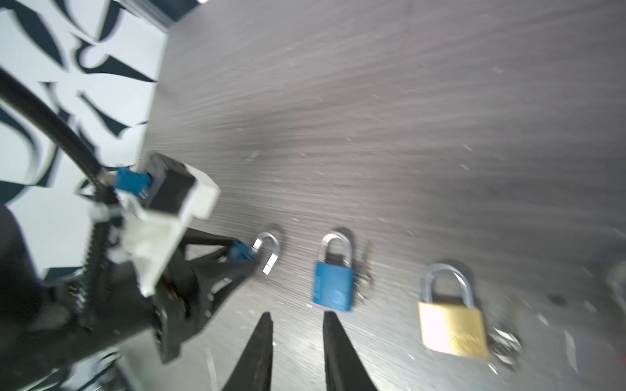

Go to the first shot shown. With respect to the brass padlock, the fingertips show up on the left side of the frame.
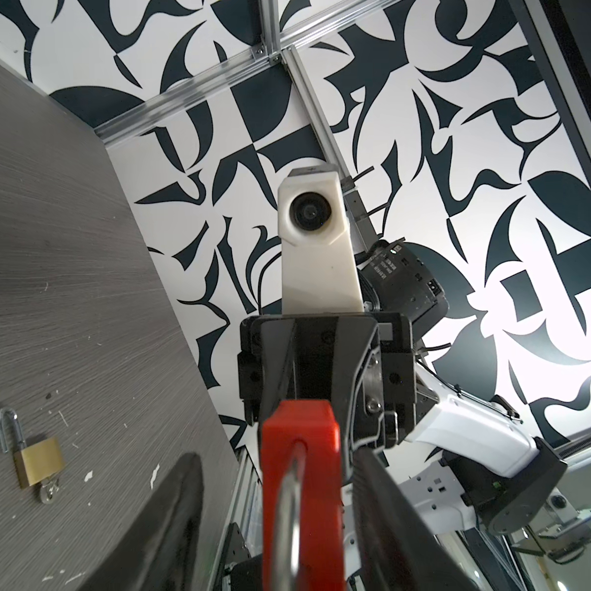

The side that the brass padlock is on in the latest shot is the left.
